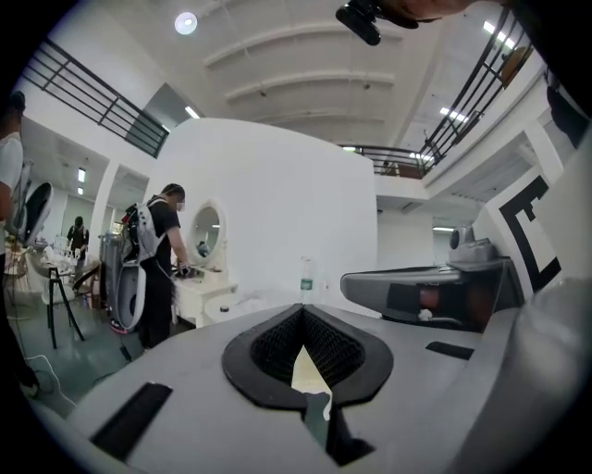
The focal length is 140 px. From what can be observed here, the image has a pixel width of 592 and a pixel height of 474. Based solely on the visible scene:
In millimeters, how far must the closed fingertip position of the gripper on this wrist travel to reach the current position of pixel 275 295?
971

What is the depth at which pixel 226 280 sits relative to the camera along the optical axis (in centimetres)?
121.4

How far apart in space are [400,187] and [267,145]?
2507 millimetres

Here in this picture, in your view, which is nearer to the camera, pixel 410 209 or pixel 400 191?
pixel 400 191

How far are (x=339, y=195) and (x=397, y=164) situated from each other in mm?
2682

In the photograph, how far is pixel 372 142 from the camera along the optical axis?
15.018 ft

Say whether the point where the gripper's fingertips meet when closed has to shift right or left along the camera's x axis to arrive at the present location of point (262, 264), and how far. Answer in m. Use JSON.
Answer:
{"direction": "left", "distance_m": 0.326}

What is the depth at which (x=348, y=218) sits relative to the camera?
1.093 meters

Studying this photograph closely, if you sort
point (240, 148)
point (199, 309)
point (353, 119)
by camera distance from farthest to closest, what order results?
1. point (353, 119)
2. point (240, 148)
3. point (199, 309)

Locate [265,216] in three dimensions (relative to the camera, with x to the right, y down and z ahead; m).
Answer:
(-0.297, -0.183, 1.234)

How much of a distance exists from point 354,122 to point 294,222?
16.835 ft

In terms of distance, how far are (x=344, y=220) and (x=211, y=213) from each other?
137.2cm

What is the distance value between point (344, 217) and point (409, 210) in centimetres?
318.8

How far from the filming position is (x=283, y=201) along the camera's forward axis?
1.220 meters

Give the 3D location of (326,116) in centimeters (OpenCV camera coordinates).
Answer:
(92.1, -409.6, 386.1)

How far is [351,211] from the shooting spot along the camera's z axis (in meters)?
1.094

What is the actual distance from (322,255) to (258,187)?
2.889ft

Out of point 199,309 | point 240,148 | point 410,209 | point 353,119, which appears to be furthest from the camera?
point 353,119

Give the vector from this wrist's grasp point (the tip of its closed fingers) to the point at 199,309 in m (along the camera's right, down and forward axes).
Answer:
(-0.713, 0.466, 0.694)

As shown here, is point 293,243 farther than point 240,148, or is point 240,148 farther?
point 240,148

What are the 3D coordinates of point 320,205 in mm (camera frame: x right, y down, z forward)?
(181, -263, 1149)

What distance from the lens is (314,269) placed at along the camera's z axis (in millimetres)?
1072

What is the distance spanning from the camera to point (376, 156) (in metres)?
2.724

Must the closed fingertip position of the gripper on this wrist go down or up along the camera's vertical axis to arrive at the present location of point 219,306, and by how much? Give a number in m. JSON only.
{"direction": "down", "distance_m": 0.342}

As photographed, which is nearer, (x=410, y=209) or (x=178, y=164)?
(x=178, y=164)

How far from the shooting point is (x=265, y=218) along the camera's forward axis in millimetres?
1231

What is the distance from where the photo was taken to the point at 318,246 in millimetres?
1104
